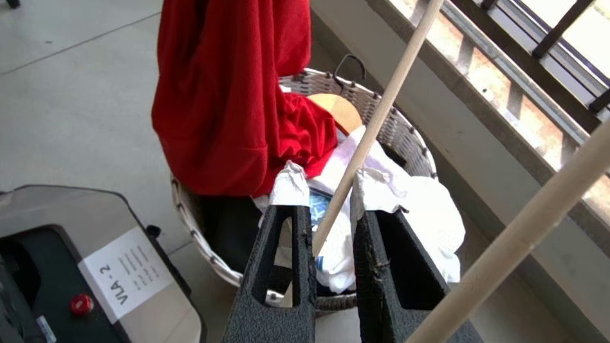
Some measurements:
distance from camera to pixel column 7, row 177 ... 0.889 metres
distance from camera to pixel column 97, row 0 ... 1.152 metres
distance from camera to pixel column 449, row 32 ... 0.829 metres
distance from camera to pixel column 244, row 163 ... 0.468 metres
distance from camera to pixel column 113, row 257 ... 0.583 metres
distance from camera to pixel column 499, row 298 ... 0.897 metres
